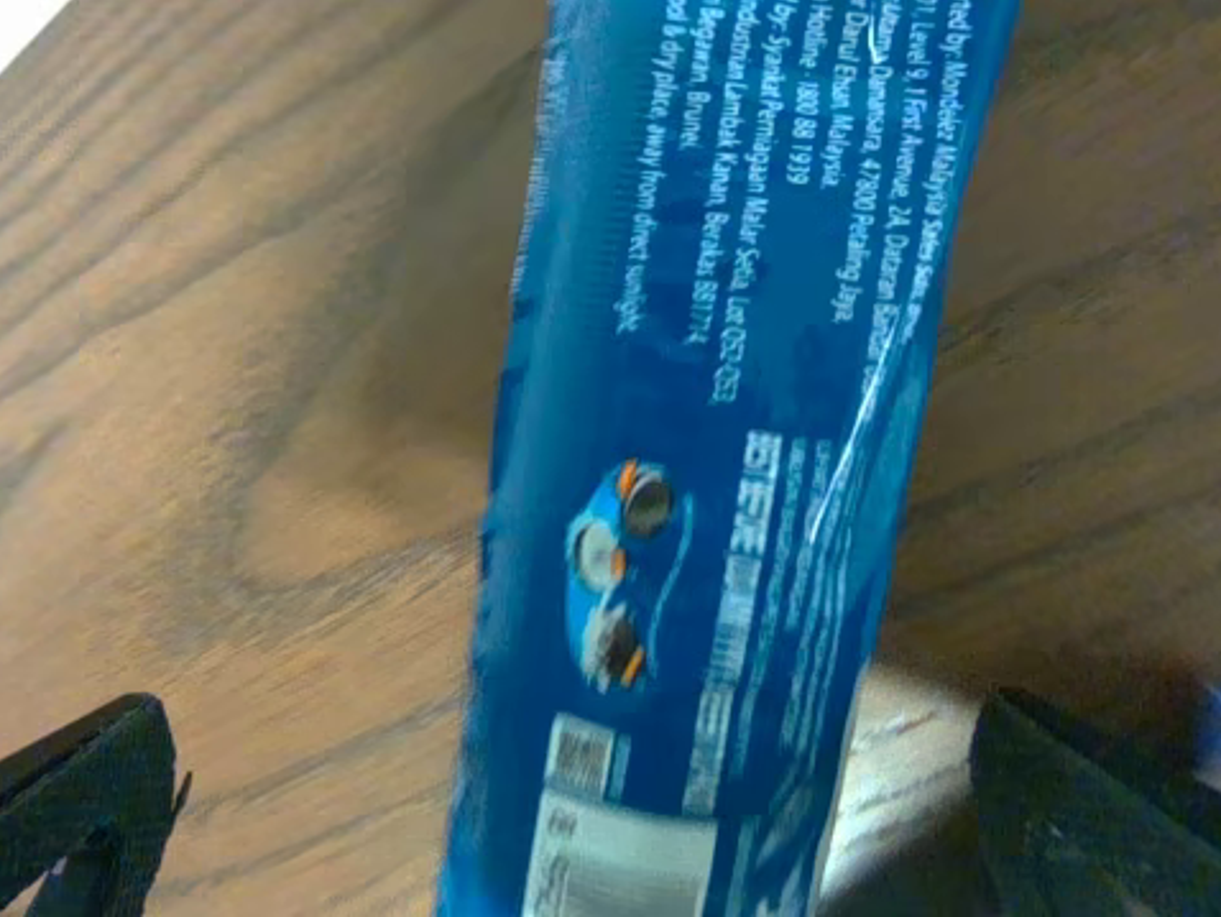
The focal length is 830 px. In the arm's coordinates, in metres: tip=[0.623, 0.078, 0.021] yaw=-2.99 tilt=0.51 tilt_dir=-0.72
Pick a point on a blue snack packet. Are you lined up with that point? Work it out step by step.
Blue snack packet: pixel (759, 123)
Where the gripper would land: (560, 757)
Offset right in the picture ≈ 0.023 m
Offset up in the picture ≈ 0.064 m
Picture right, in the arm's axes = (cos(yaw), sin(yaw)) = (cos(-2.99), sin(-2.99)) = (-0.989, -0.151)
Picture up, in the arm's axes = (-sin(yaw), cos(yaw)) = (0.151, -0.989)
Move = offset right × picture right + offset up × picture up = 0.023 × (-0.989, -0.151) + 0.064 × (0.151, -0.989) = (-0.013, -0.067) m
New position = tip + move = (0.623, 0.078) + (-0.013, -0.067) = (0.610, 0.011) m
Length of the move = √((-0.013)² + (-0.067)²) = 0.068 m
Lined up (within 0.02 m)? 0.068 ≥ 0.02, so no
